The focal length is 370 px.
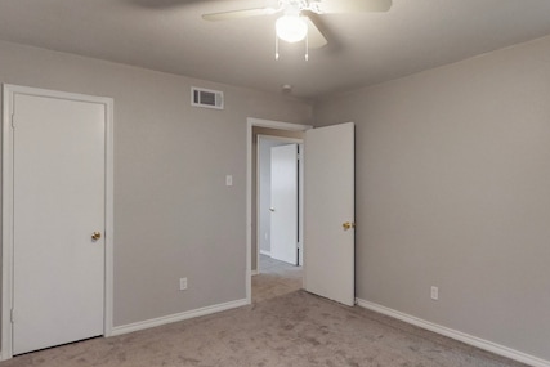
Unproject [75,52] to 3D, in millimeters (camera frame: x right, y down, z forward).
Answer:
(-1653, -1086, 2858)

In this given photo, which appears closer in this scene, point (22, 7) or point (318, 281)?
point (22, 7)

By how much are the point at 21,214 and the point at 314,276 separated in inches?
127

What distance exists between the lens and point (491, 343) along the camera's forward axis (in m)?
3.16

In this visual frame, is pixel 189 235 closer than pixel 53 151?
No

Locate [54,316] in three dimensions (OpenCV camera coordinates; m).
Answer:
(-1.80, 1.08, 2.82)

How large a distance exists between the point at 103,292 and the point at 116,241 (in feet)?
1.49

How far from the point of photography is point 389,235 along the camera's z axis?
3.92 m

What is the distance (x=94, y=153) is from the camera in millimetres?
3023

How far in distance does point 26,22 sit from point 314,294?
395 cm

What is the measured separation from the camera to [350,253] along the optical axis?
4153mm

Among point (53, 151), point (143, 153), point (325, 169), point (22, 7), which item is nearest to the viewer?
point (22, 7)

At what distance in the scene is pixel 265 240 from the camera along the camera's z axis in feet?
22.4

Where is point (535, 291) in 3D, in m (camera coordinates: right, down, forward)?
(1.90, 0.80, 2.95)

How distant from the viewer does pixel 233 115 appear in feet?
13.1

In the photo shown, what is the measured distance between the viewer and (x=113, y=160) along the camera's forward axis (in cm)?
313

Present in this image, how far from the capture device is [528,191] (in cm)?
298

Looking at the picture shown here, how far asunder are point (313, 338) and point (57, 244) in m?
2.31

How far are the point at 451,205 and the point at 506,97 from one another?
97 cm

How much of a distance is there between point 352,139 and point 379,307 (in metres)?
1.80

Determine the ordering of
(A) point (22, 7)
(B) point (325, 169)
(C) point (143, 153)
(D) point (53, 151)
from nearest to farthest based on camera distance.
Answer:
(A) point (22, 7)
(D) point (53, 151)
(C) point (143, 153)
(B) point (325, 169)

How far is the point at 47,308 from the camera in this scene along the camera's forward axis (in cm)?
279

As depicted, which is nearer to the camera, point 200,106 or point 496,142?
point 496,142
